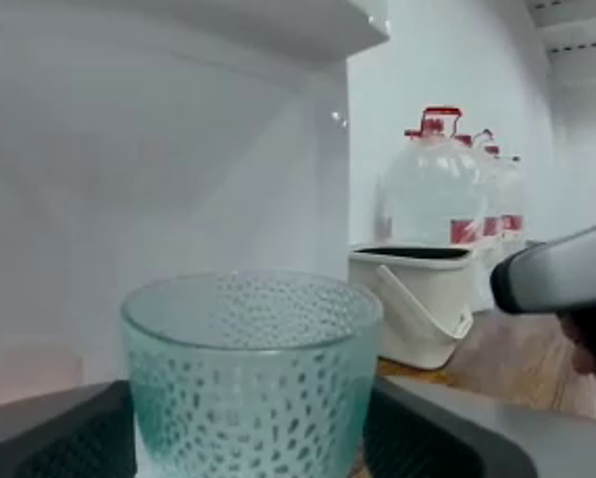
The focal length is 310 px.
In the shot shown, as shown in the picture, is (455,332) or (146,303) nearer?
(146,303)

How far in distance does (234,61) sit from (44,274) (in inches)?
9.12

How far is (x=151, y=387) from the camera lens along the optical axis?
0.065 metres

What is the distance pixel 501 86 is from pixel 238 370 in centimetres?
266.8

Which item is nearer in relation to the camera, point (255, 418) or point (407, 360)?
point (255, 418)

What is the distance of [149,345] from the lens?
2.50 inches

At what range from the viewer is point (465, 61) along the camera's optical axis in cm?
148.8

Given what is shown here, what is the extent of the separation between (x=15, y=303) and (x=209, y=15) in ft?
0.879

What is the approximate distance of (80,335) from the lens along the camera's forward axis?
0.240 meters

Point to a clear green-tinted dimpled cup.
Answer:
(249, 420)

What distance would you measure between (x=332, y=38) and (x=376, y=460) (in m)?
0.217

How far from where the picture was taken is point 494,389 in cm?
47.0

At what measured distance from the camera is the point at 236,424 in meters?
0.061

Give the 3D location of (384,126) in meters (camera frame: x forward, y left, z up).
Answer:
(0.969, -0.281, 0.355)

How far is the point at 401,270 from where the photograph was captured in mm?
548

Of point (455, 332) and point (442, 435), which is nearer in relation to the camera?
point (442, 435)

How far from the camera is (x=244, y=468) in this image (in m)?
0.064

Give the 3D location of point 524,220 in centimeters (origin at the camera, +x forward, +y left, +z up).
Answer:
(117.0, -91.9, 7.0)
